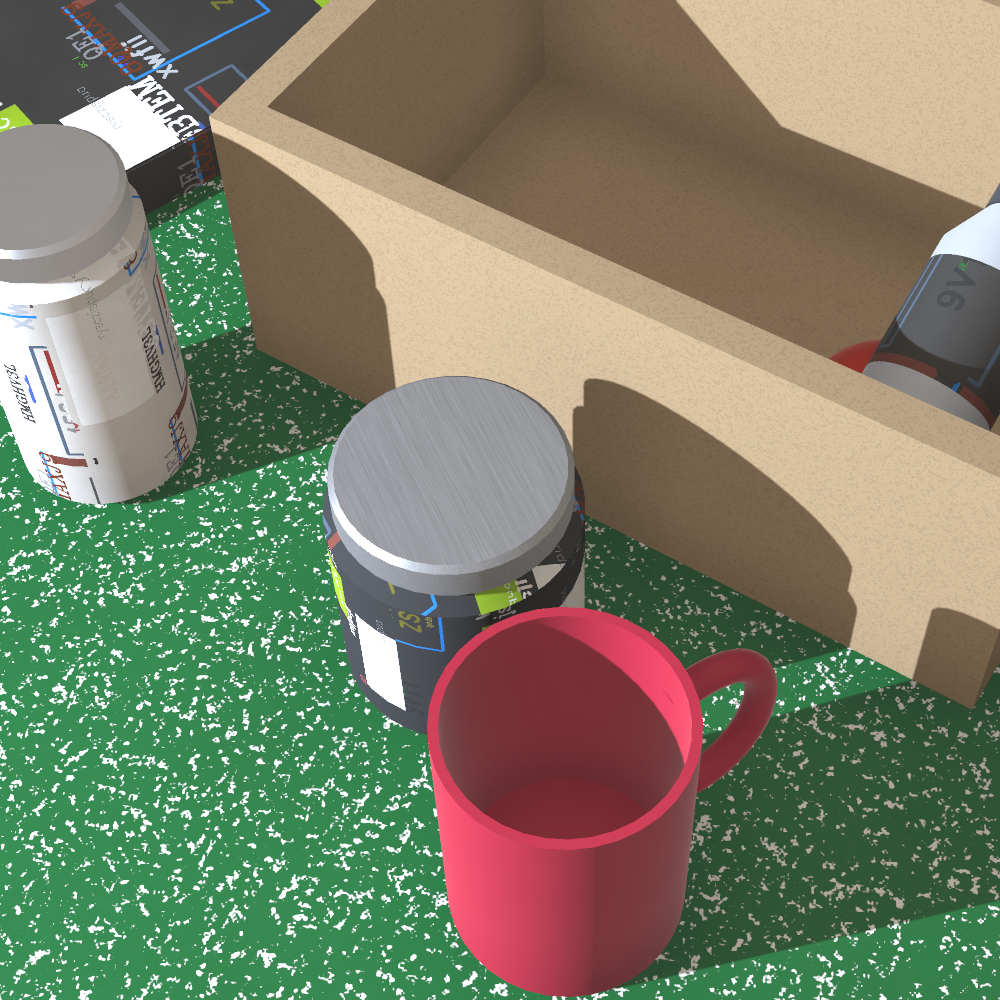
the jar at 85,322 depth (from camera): 612 millimetres
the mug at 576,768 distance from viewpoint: 612 millimetres
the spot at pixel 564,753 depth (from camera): 605 millimetres
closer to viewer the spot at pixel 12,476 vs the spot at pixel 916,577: the spot at pixel 916,577
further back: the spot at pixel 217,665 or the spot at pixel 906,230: the spot at pixel 906,230
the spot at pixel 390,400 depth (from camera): 589 millimetres
